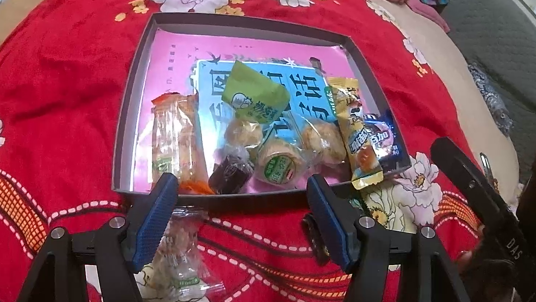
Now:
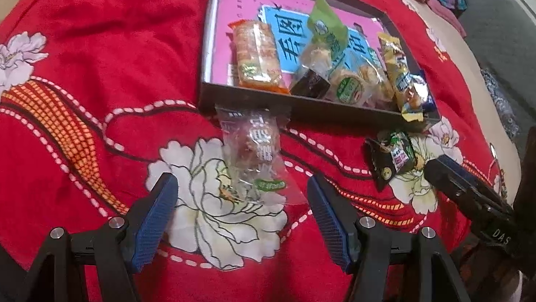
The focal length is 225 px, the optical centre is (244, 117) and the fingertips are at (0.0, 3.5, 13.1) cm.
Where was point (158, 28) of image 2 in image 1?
[89, 108]
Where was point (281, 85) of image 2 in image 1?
[194, 179]
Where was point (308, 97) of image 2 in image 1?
[222, 193]
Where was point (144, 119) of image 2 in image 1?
[76, 219]
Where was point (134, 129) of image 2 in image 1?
[69, 229]
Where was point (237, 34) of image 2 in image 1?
[155, 118]
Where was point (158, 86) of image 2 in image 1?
[83, 185]
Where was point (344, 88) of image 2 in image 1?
[274, 168]
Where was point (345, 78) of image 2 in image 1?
[274, 157]
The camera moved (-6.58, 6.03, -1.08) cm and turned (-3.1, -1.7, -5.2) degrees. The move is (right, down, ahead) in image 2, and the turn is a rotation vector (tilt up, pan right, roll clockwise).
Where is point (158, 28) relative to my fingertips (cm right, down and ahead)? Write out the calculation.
Same point in image 1: (89, 108)
Lens distortion: too large to triangulate
Depth ≈ 21.4 cm
Right of the camera ≈ -9.2 cm
Down from the camera ≈ -9.5 cm
From the fingertips = (right, down, depth) - fingertips = (-9.2, -9.5, 21.4) - (0.0, 3.5, 13.1) = (-9.2, -13.0, 8.3) cm
Between the fingers? no
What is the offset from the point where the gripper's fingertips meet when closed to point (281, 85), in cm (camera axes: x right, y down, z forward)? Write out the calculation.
Same point in image 1: (194, 179)
Lens distortion: small
Corrected for the turn = (194, 179) rotated by (3.1, 1.7, 5.2) degrees = (197, 161)
Parallax in x = 197 - 281 = -84 px
Pixels from centre = 197 - 244 = -47 px
Depth = (focal length × move right - pixels from centre × move ahead) / parallax = (225 × (-6.58) - (-47) × (-1.08)) / (-84) = (-1480.5 - 50.76) / (-84) = -1531.26 / (-84) = 18.2 cm
Right of the camera = (x - centre x) × depth / focal length = (281 - 244) × 18.2 / 225 = 3.0 cm
Down from the camera = (y - centre y) × depth / focal length = (85 - 117) × 18.2 / 225 = -2.6 cm
From the fingertips = (right, down, depth) - fingertips = (3.0, -2.6, 18.2) - (0.0, 3.5, 13.1) = (3.0, -6.1, 5.1) cm
Between the fingers? no
